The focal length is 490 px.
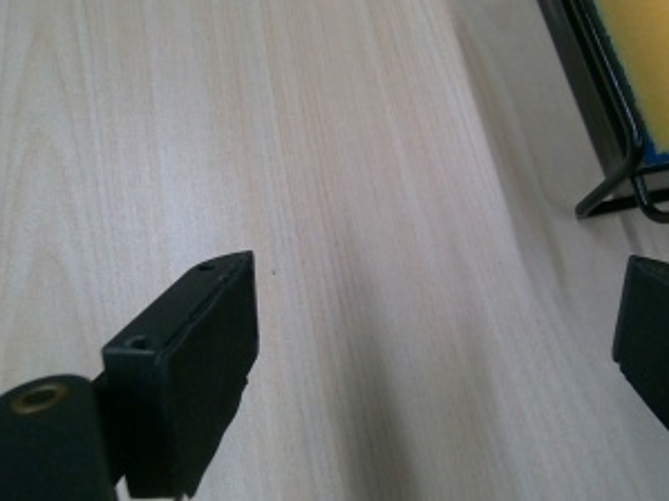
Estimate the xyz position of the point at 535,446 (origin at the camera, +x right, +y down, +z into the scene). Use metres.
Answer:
(0.058, 0.056, 0.135)

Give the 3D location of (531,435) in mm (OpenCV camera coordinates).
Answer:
(57, 54, 136)

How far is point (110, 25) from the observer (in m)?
0.187

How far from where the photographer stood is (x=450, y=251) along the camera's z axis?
15.3cm

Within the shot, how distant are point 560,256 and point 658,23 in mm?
71

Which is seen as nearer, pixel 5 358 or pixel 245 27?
pixel 5 358

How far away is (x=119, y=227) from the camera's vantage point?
163 mm

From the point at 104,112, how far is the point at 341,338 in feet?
0.372

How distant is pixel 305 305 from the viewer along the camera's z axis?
152 mm

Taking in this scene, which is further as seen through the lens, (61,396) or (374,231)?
(374,231)

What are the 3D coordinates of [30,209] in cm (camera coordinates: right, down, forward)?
(-9.7, -1.3, 16.7)

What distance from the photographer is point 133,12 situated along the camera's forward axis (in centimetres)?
18.8

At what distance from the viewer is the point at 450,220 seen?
0.513 ft

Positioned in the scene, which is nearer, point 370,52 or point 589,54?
point 589,54

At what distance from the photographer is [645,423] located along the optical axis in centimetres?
13.4

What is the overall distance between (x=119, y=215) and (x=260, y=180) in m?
0.046

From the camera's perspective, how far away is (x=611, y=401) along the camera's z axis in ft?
0.447

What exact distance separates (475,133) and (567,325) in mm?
71

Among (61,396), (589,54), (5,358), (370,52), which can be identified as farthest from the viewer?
(370,52)

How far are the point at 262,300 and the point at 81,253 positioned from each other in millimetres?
59

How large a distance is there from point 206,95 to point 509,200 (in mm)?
111

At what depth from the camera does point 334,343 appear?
148mm

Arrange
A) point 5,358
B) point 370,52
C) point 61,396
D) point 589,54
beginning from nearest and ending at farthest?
point 61,396, point 589,54, point 5,358, point 370,52
